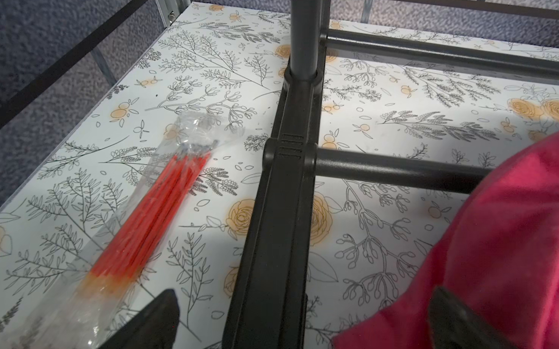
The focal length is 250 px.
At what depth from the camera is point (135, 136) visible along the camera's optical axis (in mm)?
231

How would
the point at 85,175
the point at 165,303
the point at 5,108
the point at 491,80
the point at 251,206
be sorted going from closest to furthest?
the point at 165,303 < the point at 251,206 < the point at 85,175 < the point at 5,108 < the point at 491,80

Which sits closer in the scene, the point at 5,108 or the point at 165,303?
the point at 165,303

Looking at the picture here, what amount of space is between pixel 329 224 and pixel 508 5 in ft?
1.30

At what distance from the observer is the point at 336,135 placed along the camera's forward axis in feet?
0.74

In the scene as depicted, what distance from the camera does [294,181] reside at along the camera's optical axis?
0.16 meters

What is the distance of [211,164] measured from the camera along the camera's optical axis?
21.3cm

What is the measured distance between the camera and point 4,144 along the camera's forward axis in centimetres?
24.6

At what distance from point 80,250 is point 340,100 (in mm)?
233

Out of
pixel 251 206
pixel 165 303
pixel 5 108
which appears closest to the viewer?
pixel 165 303

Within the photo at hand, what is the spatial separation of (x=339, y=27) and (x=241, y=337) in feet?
1.12

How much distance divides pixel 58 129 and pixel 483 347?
37.4 cm

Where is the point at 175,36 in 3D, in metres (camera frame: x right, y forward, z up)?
(-0.127, 0.317, 0.161)

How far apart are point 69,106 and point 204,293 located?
0.27 metres

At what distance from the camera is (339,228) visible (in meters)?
0.18

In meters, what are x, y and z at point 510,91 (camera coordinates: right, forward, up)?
(0.252, 0.252, 0.085)

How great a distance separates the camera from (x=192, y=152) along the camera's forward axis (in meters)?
0.21

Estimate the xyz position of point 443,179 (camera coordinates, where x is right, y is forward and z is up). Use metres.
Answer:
(0.110, 0.163, -0.003)

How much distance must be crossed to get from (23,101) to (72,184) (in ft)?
0.38

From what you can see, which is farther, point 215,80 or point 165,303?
point 215,80

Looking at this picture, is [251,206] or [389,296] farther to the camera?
[251,206]

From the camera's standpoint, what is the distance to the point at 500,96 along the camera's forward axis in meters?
0.25

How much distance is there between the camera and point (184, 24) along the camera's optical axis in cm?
33.3
